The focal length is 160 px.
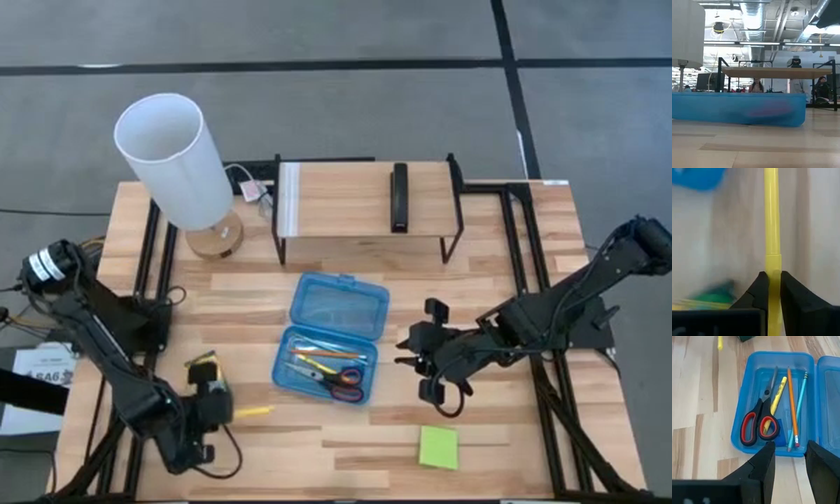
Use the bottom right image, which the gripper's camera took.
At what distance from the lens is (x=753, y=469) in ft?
0.22

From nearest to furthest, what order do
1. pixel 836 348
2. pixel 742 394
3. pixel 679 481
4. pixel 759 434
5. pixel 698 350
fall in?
pixel 679 481 < pixel 759 434 < pixel 742 394 < pixel 836 348 < pixel 698 350

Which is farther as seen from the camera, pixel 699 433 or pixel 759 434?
pixel 699 433

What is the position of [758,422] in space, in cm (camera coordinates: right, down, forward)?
(0.6, 0.5, 29.2)

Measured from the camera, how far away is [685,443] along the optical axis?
0.31 meters

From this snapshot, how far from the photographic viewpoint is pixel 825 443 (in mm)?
266

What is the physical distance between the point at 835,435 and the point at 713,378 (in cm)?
28.7

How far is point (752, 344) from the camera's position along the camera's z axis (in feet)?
1.36

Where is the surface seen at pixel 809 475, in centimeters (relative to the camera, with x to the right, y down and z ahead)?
(3.2, 3.3, 9.0)

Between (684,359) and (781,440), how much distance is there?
1.052ft

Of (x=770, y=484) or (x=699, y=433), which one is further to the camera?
(x=699, y=433)

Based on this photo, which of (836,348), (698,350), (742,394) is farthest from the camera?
(698,350)

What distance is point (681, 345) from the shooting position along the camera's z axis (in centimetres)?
45.2

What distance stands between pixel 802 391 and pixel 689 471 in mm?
257

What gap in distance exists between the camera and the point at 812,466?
0.276 feet

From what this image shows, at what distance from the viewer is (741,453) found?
28.7cm

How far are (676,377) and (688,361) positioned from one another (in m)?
0.05

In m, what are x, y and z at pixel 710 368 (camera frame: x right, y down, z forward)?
(-0.105, -0.123, 0.394)

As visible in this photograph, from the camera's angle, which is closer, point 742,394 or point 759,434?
point 759,434

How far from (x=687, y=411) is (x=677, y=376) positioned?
0.11 m

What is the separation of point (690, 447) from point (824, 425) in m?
0.25

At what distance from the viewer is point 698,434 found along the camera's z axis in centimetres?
31.7

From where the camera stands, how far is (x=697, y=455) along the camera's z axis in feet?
0.97
